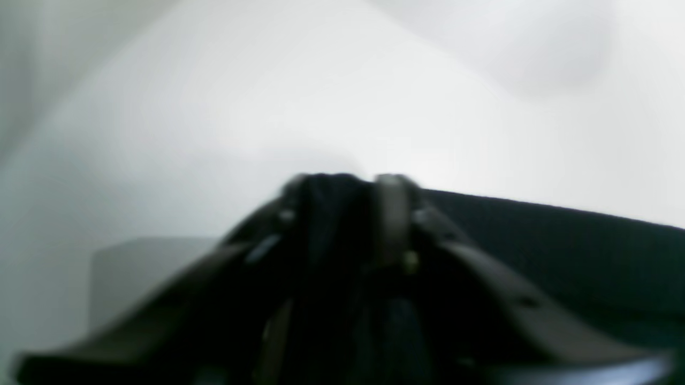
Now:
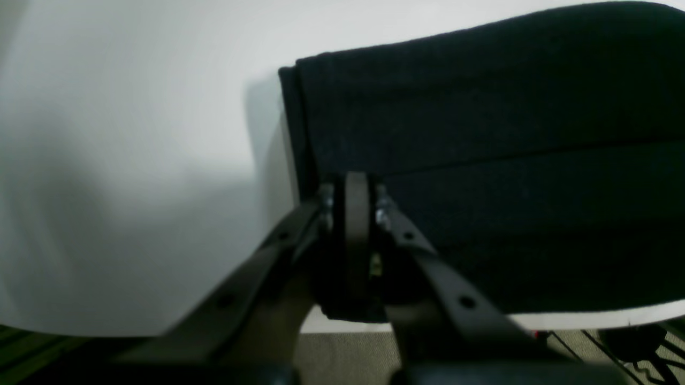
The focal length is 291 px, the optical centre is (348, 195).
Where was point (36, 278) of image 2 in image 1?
out of view
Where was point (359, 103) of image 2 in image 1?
out of view
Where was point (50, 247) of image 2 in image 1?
out of view
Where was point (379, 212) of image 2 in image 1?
on the gripper
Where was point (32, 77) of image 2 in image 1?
out of view
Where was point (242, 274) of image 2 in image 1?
on the gripper
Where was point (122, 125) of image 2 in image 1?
out of view
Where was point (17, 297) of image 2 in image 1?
out of view
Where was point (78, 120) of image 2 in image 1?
out of view
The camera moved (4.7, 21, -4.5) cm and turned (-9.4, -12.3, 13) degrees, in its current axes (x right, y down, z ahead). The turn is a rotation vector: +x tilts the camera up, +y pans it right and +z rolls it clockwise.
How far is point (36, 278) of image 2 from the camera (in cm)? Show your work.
In image 1: out of view, so can't triangulate
Depth ≈ 22.9 cm
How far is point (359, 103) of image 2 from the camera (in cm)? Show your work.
In image 1: out of view, so can't triangulate
Depth ≈ 15.7 cm
